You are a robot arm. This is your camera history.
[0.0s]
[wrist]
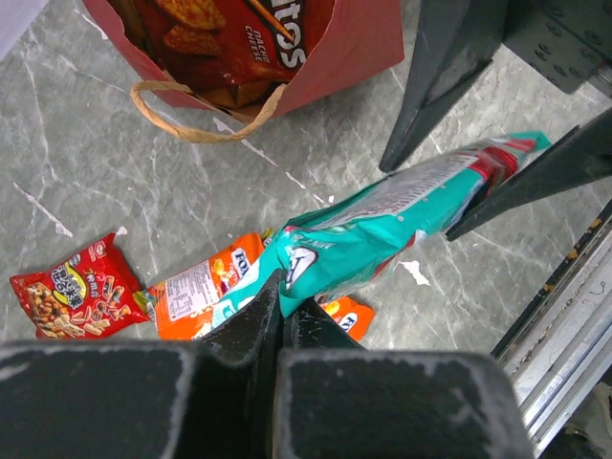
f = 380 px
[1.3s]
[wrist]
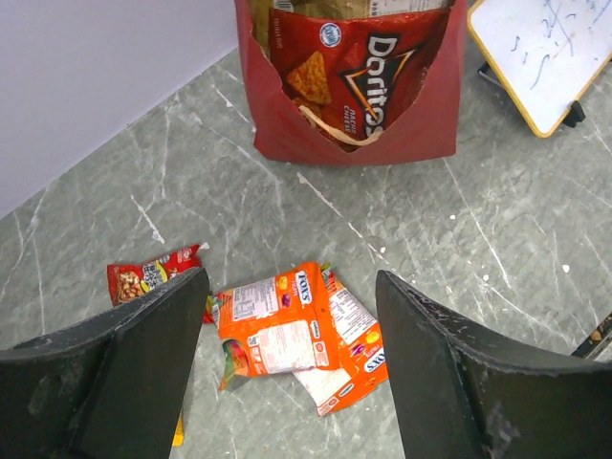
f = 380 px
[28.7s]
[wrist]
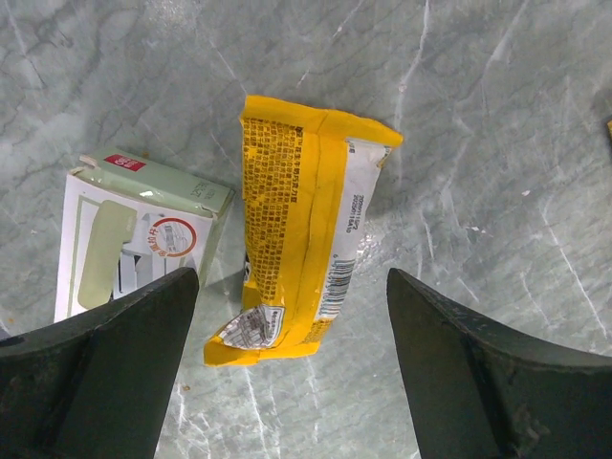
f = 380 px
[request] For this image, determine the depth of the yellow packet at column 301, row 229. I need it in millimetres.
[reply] 146 mm
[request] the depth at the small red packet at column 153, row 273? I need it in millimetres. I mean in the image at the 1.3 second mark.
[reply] 516 mm
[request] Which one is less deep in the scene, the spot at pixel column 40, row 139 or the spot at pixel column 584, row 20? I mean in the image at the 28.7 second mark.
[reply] the spot at pixel column 584, row 20
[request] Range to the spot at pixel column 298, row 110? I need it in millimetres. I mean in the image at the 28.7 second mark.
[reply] 133 mm
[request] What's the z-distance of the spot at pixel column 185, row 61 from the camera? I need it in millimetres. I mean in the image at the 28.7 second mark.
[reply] 146 mm
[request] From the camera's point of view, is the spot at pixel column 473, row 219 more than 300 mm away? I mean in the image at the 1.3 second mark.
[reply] yep
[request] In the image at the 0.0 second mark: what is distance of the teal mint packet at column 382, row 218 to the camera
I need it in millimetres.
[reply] 120 mm
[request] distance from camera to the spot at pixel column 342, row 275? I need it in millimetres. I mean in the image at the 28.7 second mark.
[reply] 163 mm
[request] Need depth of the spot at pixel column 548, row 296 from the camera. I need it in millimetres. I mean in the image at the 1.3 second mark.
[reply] 488 mm
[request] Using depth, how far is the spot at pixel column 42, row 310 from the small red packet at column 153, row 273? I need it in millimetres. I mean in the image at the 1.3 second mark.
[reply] 192 mm
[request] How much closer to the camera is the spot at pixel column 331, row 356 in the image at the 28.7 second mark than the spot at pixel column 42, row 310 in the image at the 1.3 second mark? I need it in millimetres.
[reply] 335 mm
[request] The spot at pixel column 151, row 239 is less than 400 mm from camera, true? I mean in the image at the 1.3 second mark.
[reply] nope
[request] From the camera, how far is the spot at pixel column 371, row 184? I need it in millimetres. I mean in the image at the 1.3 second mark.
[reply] 564 mm
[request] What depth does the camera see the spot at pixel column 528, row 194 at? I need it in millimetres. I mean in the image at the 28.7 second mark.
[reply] 169 mm
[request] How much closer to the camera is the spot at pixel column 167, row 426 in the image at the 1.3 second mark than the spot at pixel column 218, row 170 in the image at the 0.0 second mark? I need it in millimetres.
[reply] 351 mm
